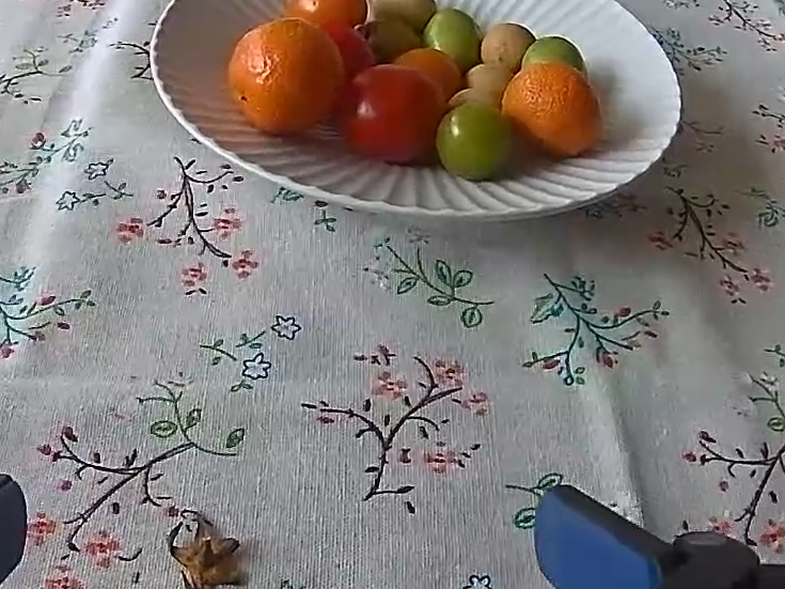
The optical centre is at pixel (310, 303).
1. Estimate the offset from the camera to the fruits in inches, expressed along x right, y forward, z up.
(1.8, 10.6, 3.1)
